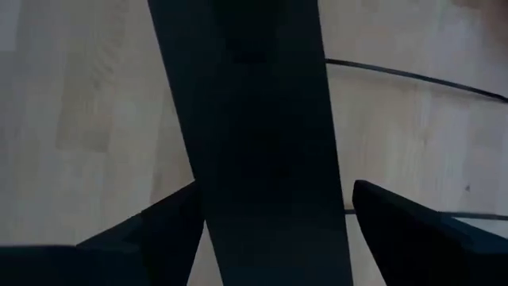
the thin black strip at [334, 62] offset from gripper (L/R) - Right 7 centimeters
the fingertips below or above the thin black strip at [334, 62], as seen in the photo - Below
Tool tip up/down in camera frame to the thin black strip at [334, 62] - Up
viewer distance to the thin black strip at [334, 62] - 26 centimeters
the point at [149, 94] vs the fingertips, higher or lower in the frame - Higher
